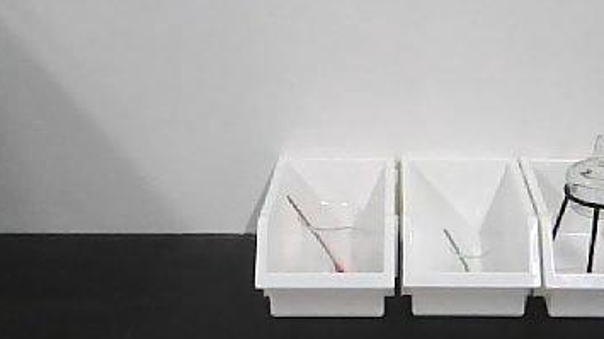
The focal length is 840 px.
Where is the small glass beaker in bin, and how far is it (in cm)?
(330, 217), 111.7 cm
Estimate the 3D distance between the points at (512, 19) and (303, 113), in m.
0.290
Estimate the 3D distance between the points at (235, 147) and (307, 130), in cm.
9.7
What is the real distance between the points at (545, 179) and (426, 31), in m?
0.247
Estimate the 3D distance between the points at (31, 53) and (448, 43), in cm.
52.5
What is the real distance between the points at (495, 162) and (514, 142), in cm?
3.6
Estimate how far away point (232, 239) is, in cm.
113.8
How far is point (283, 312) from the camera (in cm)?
95.7
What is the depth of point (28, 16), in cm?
103.8
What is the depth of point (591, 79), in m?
1.062
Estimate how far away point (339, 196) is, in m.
1.116
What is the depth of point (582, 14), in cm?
103.3
